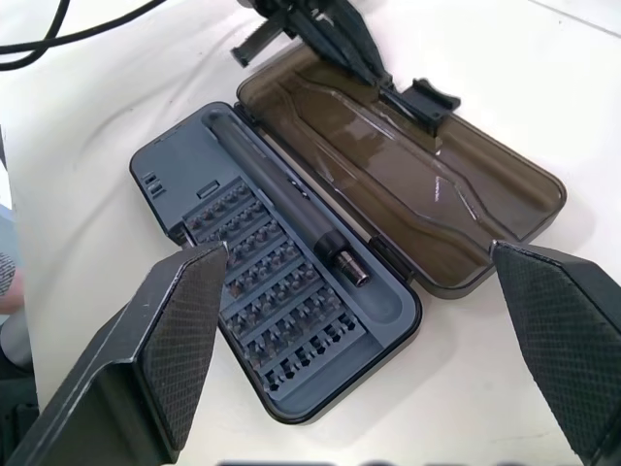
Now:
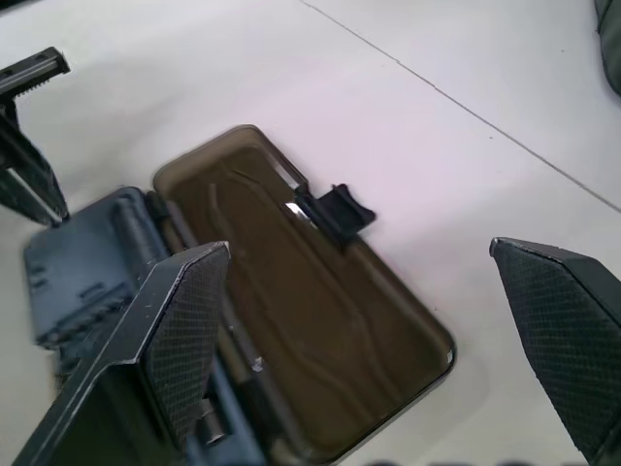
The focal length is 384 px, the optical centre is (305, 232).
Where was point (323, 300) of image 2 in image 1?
[425, 172]
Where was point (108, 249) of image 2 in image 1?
[212, 155]
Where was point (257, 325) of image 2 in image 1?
[370, 198]
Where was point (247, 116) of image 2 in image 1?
hidden
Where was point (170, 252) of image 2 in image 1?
[271, 151]
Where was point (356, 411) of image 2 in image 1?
[472, 251]
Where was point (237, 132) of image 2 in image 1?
[306, 47]
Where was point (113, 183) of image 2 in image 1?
[192, 106]
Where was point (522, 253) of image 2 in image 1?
on the gripper
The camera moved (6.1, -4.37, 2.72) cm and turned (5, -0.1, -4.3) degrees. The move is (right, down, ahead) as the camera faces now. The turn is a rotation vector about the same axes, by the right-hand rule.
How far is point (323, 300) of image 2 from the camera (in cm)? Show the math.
Match in image 1: (425, 172)
Lens distortion: small
With the camera's turn undone = (425, 172) rotated by (-5, 0.1, 4.3) degrees = (428, 215)
Shift in x = 428 − 323 = 105 px
Pixels from centre = 428 − 305 = 123 px
Depth = (focal length × move right − pixels from centre × move ahead) / shift = (384 × 6.1 − 123 × 2.72) / 105 = (2342.4 − 334.56) / 105 = 2007.84 / 105 = 19.1 cm
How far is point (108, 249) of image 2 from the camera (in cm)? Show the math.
Match in image 1: (212, 155)
Lens distortion: small
With the camera's turn undone = (212, 155) rotated by (-5, 0.1, 4.3) degrees = (219, 183)
Shift in x = 219 − 108 = 111 px
Pixels from centre = 219 − 305 = -86 px
Depth = (focal length × move right − pixels from centre × move ahead) / shift = (384 × 6.1 − (-86) × 2.72) / 111 = (2342.4 − (-233.92)) / 111 = 2576.32 / 111 = 23.2 cm
